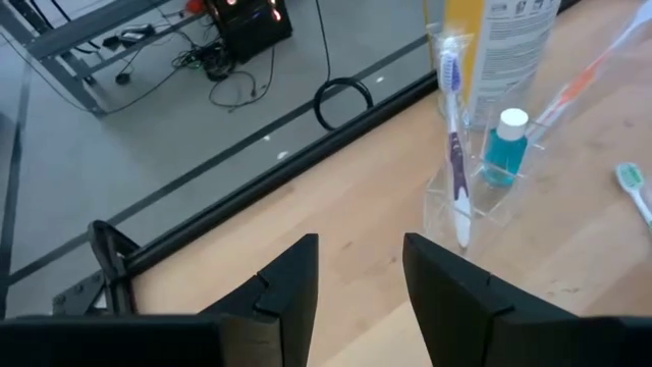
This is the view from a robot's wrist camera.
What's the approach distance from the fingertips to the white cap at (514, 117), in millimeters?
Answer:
About 202 millimeters.
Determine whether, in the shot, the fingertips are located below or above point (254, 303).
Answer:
In the shot, the fingertips are above point (254, 303).
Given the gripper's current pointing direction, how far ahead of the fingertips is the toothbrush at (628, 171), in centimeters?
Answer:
22 centimeters along the approach axis.
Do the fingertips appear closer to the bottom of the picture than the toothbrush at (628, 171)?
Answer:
Yes.
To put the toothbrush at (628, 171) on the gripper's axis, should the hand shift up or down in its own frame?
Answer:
In the gripper frame, pointing straight at the toothbrush at (628, 171) requires the gripper to move down.
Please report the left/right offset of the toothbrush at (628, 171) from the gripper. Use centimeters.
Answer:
Close to 29 centimeters right.
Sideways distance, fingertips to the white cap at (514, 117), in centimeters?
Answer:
16 centimeters right to line up with the white cap at (514, 117).
